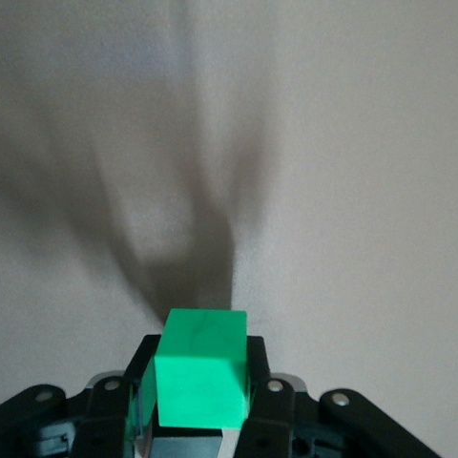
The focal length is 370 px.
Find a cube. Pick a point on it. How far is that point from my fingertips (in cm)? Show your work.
Where the fingertips would meet: pixel (203, 372), depth ~ 16.4 cm
Cube: pixel (200, 372), depth ~ 13.4 cm
Forward = object depth - fingertip depth = 13.4 - 16.4 = -3.0 cm
Right of the fingertips ~ 0.1 cm
Down from the fingertips ~ -1.2 cm
Straight-line distance = sqrt(forward**2 + right**2 + down**2) = sqrt((-3.0)**2 + 0.1**2 + (-1.2)**2) = 3.2 cm
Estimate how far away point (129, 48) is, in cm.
13.7
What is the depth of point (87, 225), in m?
0.164
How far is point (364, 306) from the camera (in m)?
0.203
